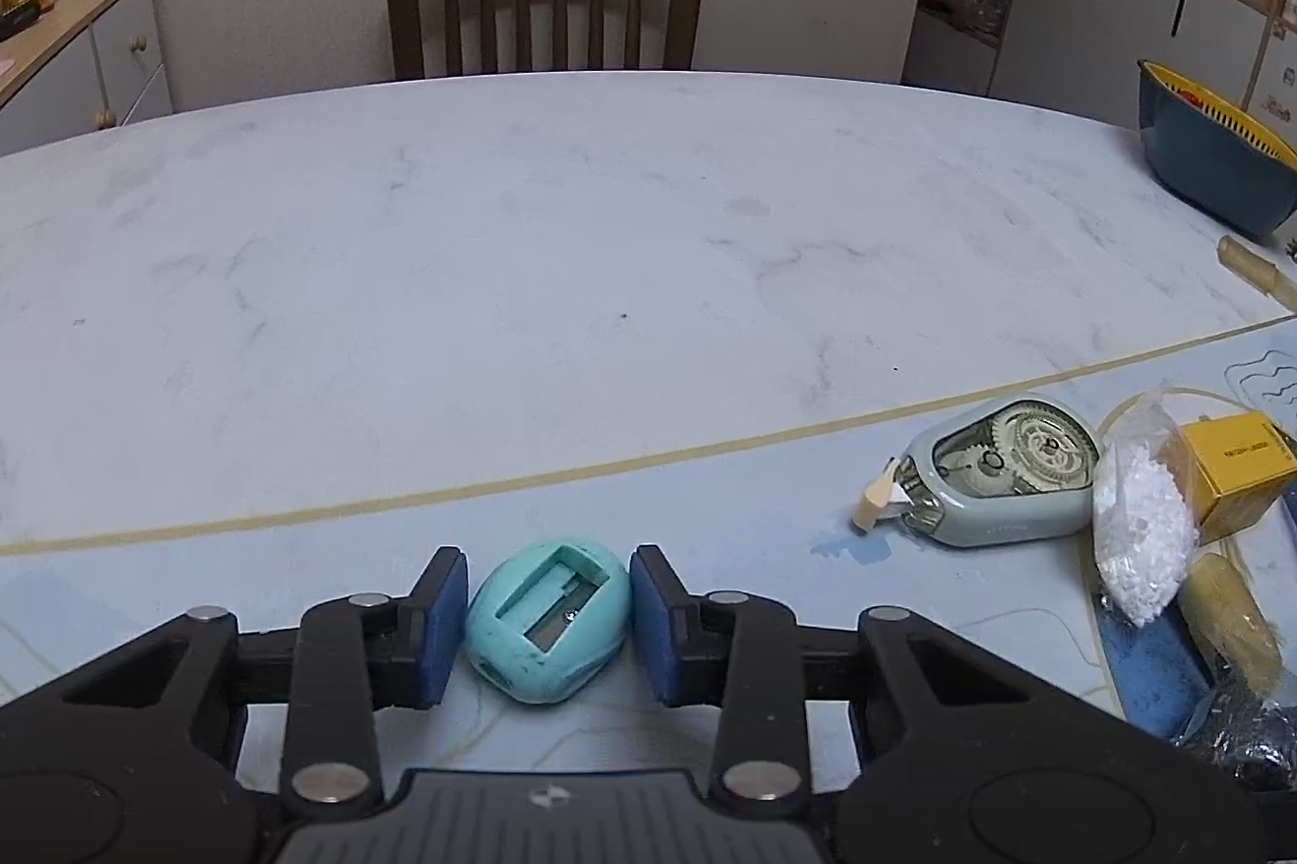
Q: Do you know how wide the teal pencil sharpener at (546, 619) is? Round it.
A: Roughly 4 cm.
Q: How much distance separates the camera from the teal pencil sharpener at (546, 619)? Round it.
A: Around 14 cm.
